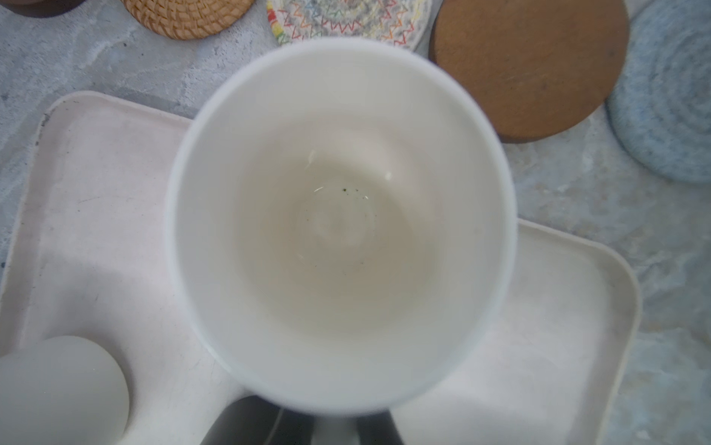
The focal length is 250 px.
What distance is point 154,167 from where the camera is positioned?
0.158 meters

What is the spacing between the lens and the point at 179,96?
0.528ft

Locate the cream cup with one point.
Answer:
(340, 222)

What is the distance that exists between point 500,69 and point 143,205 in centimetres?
23.9

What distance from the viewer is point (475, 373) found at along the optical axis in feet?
0.553

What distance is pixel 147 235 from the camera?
0.521 feet

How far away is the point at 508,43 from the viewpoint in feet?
0.516

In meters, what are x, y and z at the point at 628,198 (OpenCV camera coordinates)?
(0.167, -0.014, 0.173)

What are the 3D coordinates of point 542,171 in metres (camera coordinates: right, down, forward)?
(0.117, -0.030, 0.171)

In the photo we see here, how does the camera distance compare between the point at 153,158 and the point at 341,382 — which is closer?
the point at 341,382

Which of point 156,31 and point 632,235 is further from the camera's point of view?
point 632,235

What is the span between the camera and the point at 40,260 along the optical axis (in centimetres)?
15.6

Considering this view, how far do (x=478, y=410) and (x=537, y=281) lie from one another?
84 millimetres

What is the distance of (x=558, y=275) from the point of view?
0.553 feet

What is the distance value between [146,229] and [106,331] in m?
0.072

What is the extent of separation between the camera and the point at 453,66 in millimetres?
156

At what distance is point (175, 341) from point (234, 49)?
0.187m
